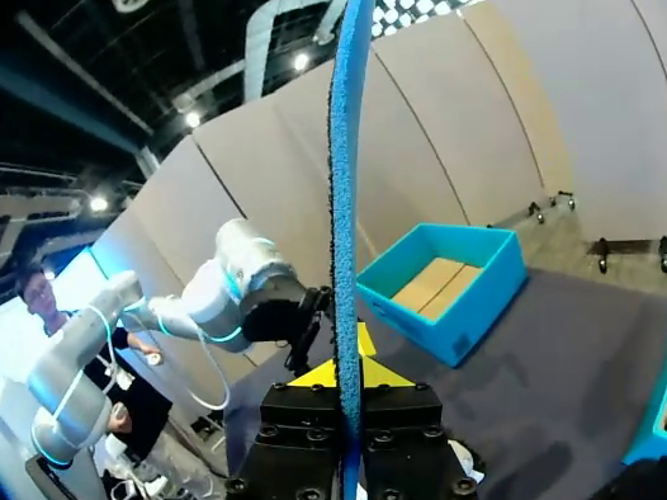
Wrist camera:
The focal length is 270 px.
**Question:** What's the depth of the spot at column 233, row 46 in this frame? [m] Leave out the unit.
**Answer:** 3.965

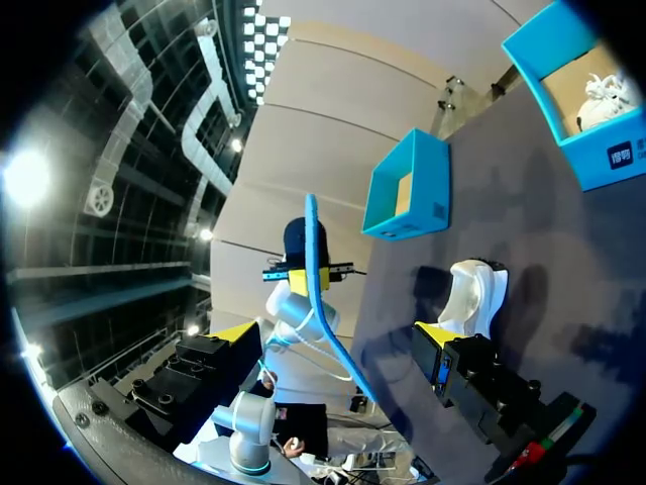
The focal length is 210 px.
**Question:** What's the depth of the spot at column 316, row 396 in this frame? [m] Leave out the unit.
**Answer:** 1.828

